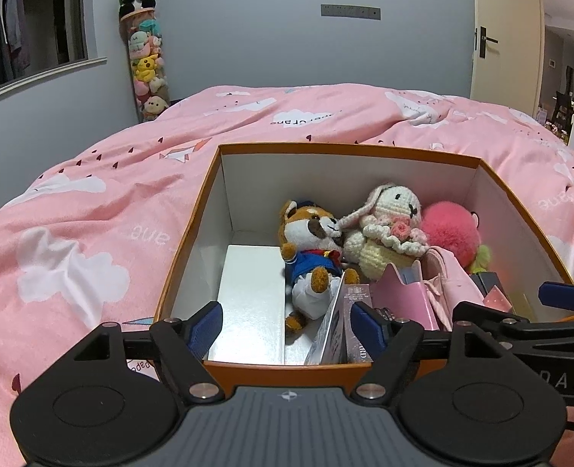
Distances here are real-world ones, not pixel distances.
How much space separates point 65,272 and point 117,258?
6.5 cm

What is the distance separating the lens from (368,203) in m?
0.27

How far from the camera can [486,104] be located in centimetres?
108.0

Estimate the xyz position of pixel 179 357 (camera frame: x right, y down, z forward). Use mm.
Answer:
(-31, 36, 73)

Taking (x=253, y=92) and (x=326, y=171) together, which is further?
(x=253, y=92)

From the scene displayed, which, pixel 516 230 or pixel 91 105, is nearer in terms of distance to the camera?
pixel 516 230

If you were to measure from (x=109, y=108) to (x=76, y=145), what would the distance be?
41.3cm

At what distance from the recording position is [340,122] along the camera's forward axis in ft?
1.92

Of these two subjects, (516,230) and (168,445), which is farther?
(516,230)

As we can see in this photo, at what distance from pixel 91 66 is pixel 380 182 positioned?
189.8cm

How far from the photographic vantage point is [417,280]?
19.7cm

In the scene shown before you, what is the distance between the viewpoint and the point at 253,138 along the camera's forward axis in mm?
562

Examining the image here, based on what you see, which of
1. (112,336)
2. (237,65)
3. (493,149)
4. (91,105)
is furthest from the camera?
(237,65)

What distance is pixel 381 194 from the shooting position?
28.4 cm

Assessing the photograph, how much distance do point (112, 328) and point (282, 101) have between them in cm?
75.9

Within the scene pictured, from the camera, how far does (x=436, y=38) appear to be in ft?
4.97

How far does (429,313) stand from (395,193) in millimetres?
142

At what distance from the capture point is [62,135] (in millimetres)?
1128

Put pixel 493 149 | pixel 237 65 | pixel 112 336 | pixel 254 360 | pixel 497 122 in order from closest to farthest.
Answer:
pixel 112 336 → pixel 254 360 → pixel 493 149 → pixel 497 122 → pixel 237 65

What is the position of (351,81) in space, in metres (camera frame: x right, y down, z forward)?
(0.471, -1.113, 1.829)

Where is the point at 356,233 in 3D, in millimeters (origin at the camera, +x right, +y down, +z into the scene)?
(66, 0, 269)

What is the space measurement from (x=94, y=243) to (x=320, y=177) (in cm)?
26.6

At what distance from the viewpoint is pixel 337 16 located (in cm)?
155.5
